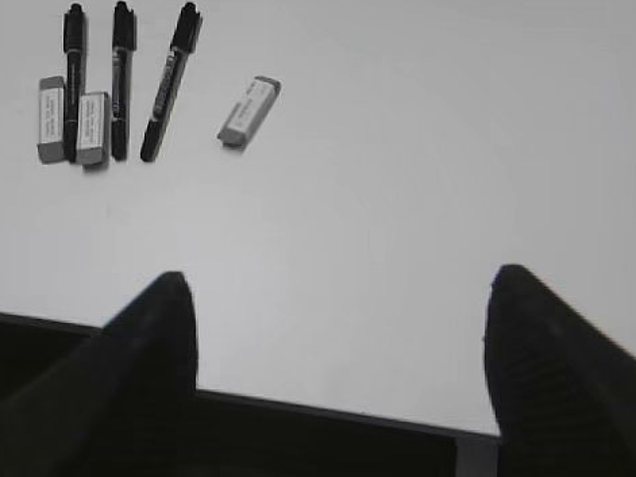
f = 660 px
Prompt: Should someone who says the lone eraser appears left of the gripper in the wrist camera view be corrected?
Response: no

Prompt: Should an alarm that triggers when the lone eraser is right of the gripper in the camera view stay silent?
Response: yes

